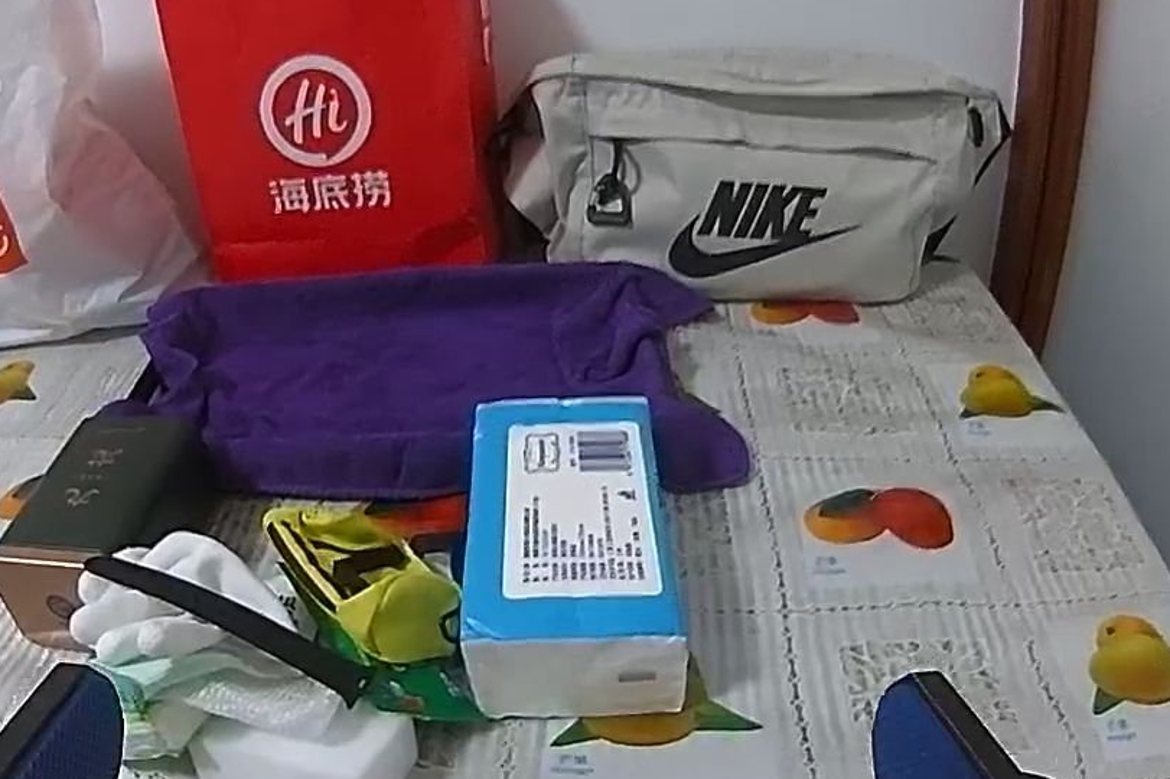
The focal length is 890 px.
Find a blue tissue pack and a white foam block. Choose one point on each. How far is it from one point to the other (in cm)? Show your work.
Blue tissue pack: pixel (572, 593), depth ≈ 35.1 cm
White foam block: pixel (339, 775), depth ≈ 30.7 cm
Gap across the image ≈ 10.8 cm
Depth gap = 35.1 - 30.7 = 4.4 cm
Straight-line distance = sqrt(gap across the image^2 + depth gap^2) = sqrt(10.8^2 + 4.4^2) = 11.7 cm
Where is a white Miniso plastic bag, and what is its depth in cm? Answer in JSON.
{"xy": [35, 228], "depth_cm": 59.1}
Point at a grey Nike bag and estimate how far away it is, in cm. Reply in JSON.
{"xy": [733, 169], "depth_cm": 59.9}
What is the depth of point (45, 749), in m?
0.09
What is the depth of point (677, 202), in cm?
61.3
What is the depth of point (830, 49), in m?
0.63
